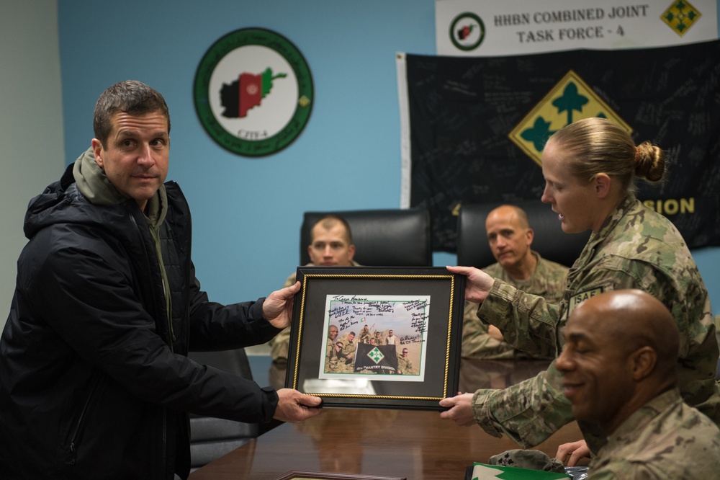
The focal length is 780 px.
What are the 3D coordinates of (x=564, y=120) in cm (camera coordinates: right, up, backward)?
(130, 76, -494)

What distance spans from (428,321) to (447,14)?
3.48 metres

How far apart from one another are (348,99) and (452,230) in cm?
112

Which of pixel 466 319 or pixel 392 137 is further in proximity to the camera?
pixel 392 137

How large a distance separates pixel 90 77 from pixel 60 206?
4033mm

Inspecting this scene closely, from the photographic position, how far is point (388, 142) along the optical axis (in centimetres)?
517

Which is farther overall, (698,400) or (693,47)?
(693,47)

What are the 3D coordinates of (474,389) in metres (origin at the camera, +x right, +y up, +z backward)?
(0.38, -0.50, -2.59)

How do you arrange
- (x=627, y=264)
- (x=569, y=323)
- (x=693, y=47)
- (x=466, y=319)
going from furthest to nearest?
(x=693, y=47)
(x=466, y=319)
(x=627, y=264)
(x=569, y=323)

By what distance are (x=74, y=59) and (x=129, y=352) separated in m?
4.35

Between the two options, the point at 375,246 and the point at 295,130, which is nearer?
the point at 375,246

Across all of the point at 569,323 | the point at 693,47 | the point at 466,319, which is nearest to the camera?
the point at 569,323

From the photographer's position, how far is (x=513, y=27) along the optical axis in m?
4.96

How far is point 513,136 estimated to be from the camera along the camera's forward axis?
16.4 ft

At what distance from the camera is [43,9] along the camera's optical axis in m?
5.25

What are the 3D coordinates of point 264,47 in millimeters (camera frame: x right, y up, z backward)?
(-643, 1299, -5246)

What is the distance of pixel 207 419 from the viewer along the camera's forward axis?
2.62 metres

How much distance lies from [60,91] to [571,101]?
11.5ft

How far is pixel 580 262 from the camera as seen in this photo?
168 cm

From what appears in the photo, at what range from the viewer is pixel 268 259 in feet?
17.5

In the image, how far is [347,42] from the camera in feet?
17.0

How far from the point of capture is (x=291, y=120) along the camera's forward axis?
5262 millimetres

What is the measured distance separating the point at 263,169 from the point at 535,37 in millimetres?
1989
